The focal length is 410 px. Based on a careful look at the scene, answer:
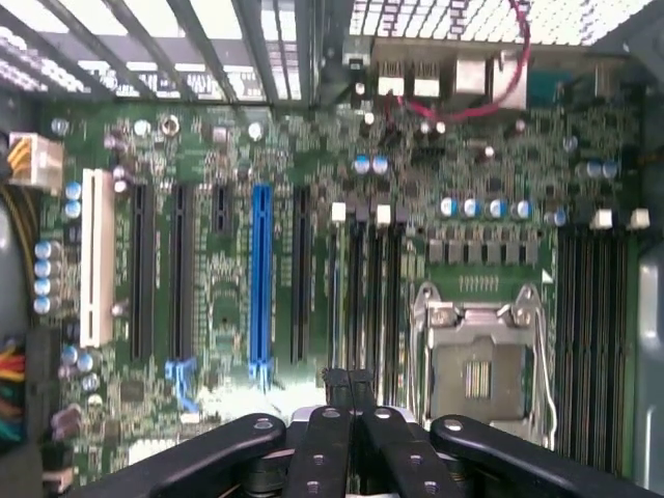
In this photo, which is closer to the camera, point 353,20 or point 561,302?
point 353,20

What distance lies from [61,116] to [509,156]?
0.239 metres

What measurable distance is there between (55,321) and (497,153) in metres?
0.250

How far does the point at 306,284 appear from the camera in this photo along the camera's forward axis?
0.215 m

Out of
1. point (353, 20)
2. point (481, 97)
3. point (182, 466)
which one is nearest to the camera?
point (182, 466)

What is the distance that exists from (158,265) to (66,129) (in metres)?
0.085

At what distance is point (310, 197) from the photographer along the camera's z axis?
21.6 centimetres

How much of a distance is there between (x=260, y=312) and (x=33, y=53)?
5.74 inches

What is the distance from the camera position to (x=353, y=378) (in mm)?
143

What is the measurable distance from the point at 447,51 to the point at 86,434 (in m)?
0.264

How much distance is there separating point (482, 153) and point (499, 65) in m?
0.042

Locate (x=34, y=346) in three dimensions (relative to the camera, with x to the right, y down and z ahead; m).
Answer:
(-0.141, 0.044, 0.191)

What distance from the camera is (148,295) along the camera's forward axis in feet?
0.691

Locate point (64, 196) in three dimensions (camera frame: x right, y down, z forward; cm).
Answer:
(-13.8, -3.0, 21.0)

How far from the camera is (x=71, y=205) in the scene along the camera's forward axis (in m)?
0.202

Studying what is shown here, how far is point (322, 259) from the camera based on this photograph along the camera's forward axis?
21.7 cm

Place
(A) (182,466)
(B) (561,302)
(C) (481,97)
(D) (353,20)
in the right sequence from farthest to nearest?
1. (B) (561,302)
2. (C) (481,97)
3. (D) (353,20)
4. (A) (182,466)

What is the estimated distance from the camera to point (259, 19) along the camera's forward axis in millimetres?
132

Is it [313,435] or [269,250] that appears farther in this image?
[269,250]

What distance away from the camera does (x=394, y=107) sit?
218 millimetres

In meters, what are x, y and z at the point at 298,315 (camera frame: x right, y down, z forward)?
(-0.017, 0.033, 0.214)

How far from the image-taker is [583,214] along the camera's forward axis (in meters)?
0.207

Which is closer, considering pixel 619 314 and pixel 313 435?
pixel 313 435
